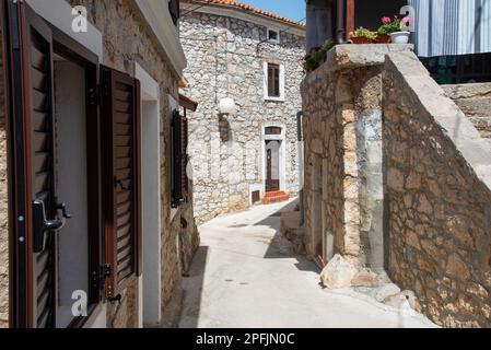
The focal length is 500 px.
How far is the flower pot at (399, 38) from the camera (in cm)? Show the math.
Endpoints: (390, 37), (409, 37)
Actual span ≈ 20.6 cm
Span in the image = 409 - 390 = 19 px
Depth = focal length · actual span / span in the image = 500 · 20.6 / 19 = 542.1 cm
